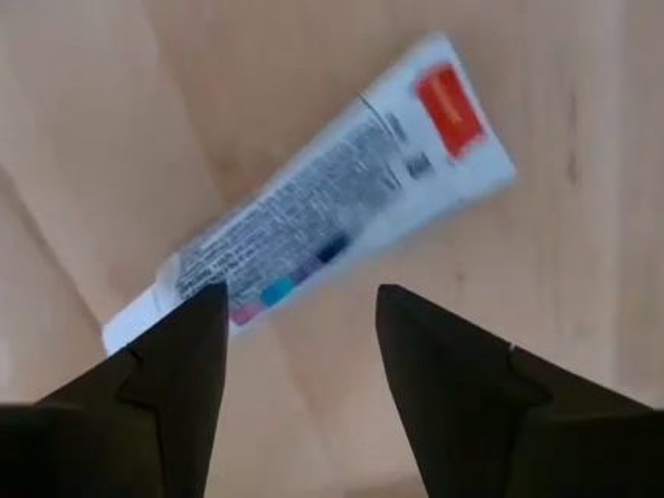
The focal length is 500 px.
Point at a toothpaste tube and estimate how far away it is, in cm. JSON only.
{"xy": [405, 157], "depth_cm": 10.9}
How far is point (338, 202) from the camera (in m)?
0.113
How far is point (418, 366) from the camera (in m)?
0.085
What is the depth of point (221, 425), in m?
0.163
